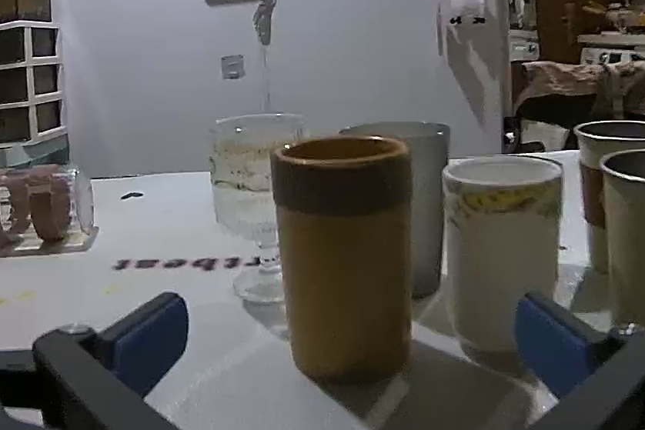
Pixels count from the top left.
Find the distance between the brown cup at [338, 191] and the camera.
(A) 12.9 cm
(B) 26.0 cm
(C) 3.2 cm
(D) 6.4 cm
B
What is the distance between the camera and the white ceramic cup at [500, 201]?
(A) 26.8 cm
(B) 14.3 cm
A
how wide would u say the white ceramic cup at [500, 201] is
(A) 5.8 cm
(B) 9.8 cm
A
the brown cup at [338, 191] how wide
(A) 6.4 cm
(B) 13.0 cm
A
